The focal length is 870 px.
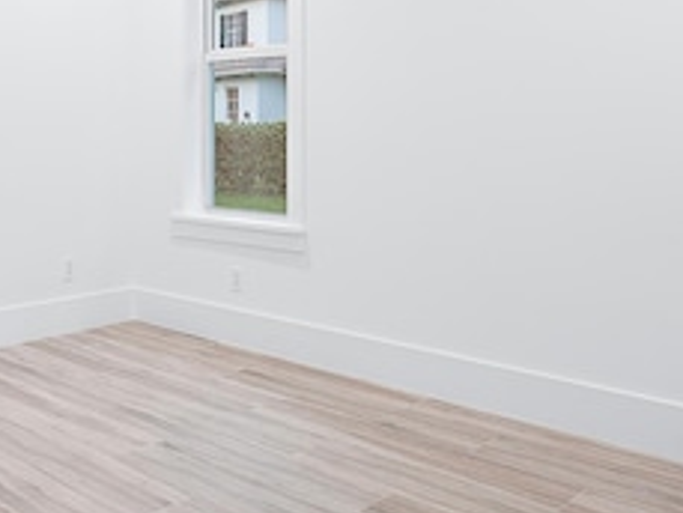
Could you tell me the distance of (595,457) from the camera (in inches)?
127

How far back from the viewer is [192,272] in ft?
15.1

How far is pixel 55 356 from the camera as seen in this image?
408 centimetres

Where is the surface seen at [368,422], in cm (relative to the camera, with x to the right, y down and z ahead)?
(7, 60, 344)

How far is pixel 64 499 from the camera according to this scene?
2.57 metres

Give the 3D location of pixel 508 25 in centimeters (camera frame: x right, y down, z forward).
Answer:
(62, -90, 345)

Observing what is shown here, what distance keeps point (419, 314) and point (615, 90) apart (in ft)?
3.87

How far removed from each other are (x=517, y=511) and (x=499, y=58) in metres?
1.67

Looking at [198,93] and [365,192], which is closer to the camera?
[365,192]

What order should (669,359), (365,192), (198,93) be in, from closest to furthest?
(669,359) → (365,192) → (198,93)

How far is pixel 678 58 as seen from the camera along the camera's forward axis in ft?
10.2

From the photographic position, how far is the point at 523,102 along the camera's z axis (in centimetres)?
345

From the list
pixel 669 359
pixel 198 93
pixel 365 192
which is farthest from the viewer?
pixel 198 93

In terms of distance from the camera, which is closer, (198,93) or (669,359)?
(669,359)

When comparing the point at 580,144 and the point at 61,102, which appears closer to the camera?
the point at 580,144

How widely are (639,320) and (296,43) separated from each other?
6.05ft

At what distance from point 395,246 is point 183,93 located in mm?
1512

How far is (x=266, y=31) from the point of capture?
4480mm

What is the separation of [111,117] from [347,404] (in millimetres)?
2113

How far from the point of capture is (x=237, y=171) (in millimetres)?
4689

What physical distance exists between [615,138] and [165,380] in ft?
6.68

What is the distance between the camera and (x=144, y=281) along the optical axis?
483cm

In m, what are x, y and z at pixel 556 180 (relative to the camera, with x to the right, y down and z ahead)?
(0.76, -0.30, 3.41)
